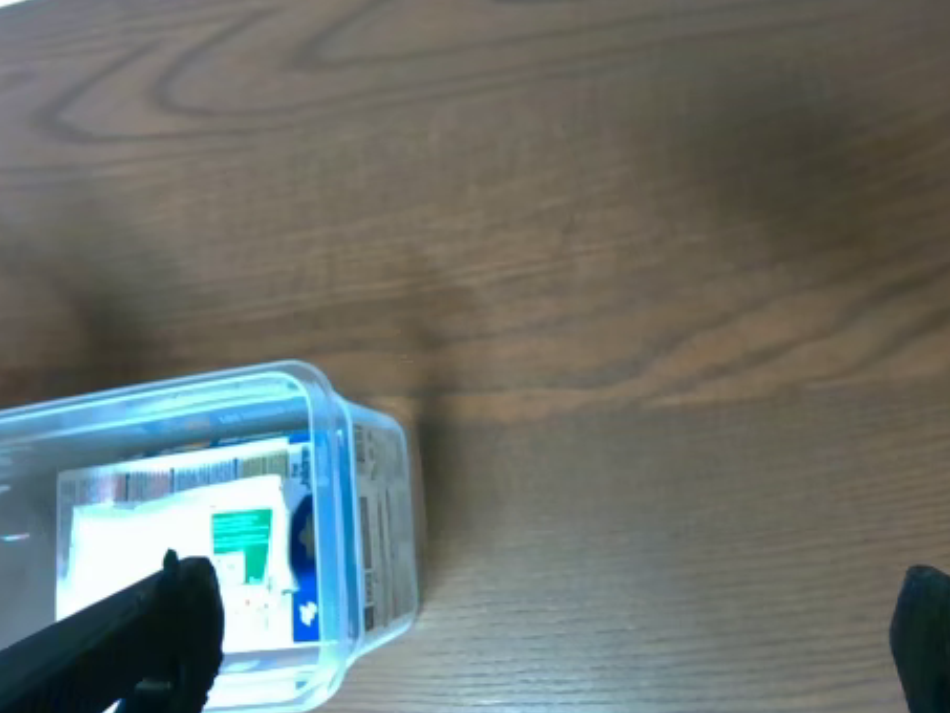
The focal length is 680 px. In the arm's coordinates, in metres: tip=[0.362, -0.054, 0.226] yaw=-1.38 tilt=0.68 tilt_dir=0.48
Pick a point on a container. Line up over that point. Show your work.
Container: at (32, 468)
Spot straight below the gripper: (671, 548)
Error right in the picture ≈ -0.328 m
Error up in the picture ≈ 0.037 m
Picture right, in the arm's axes = (cos(yaw), sin(yaw)) = (cos(-1.38), sin(-1.38)) = (0.190, -0.982)
Picture up, in the arm's axes = (-sin(yaw), cos(yaw)) = (0.982, 0.190)
Move = error right × picture right + error up × picture up = -0.328 × (0.190, -0.982) + 0.037 × (0.982, 0.190) = (-0.026, 0.329) m
New position = tip + move = (0.362, -0.054) + (-0.026, 0.329) = (0.336, 0.275) m
Length of the move = √((-0.026)² + 0.329²) = 0.330 m
Lined up already (within 0.02 m)? 0.330 ≥ 0.02, so no
